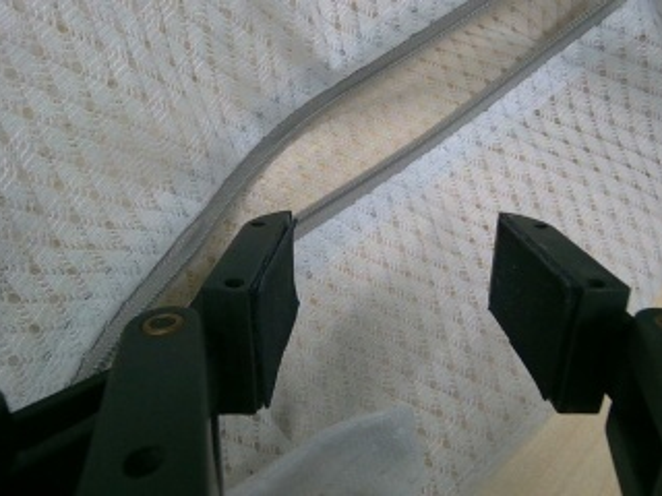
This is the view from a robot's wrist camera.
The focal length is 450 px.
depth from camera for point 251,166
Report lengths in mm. Roughly 137 mm from the viewpoint.
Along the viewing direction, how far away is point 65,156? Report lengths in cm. It's 10.6 cm away.
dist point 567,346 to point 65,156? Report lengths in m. Around 0.112 m, point to point.
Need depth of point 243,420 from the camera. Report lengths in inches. Close to 4.7 in.
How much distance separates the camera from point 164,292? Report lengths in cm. Roughly 12.4 cm from the viewpoint.
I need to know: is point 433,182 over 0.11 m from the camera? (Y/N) Y
